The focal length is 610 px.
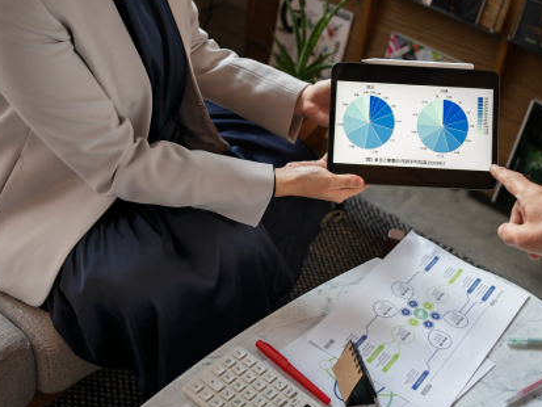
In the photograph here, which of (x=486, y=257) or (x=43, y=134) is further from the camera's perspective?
(x=486, y=257)

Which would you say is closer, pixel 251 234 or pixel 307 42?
pixel 251 234

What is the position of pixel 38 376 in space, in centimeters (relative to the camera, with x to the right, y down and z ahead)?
(-47, 35, 126)

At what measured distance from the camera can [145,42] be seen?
1185 millimetres

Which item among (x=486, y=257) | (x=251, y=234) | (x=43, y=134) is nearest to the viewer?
(x=43, y=134)

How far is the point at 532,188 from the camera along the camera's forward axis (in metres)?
1.05

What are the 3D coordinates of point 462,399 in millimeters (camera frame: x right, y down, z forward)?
(326, 334, 1014)

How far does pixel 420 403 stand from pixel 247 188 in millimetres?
529

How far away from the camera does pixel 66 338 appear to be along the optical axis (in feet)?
4.05

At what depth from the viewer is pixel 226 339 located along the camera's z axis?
1.36 m

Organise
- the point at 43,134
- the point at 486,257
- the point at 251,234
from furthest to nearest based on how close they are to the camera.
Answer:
1. the point at 486,257
2. the point at 251,234
3. the point at 43,134

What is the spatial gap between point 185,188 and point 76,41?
0.33 meters

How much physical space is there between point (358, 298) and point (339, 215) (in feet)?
3.20

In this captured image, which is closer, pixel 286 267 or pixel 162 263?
pixel 162 263

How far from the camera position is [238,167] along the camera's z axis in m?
1.26

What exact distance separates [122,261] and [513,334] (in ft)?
2.53

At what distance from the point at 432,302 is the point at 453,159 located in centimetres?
30

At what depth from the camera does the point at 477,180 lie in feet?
4.05

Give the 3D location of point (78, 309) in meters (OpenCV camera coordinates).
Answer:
(-0.37, 0.20, 1.19)

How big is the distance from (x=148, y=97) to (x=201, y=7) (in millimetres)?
1631

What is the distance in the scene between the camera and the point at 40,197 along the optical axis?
127 cm

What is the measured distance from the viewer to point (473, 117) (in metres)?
1.24

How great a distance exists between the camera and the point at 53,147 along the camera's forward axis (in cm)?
114
